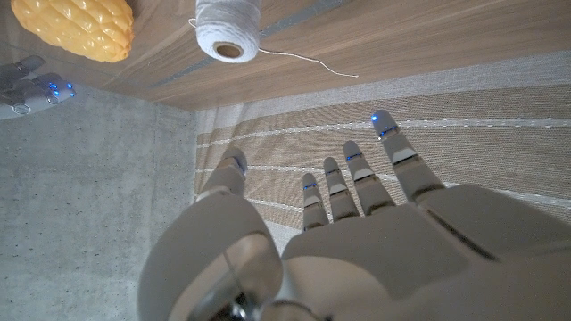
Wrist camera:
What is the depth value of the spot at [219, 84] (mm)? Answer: 542 mm
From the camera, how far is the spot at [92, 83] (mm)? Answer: 625 mm
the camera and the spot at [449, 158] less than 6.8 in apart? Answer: no
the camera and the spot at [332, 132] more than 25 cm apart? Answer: yes
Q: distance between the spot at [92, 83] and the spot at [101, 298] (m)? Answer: 0.702 m
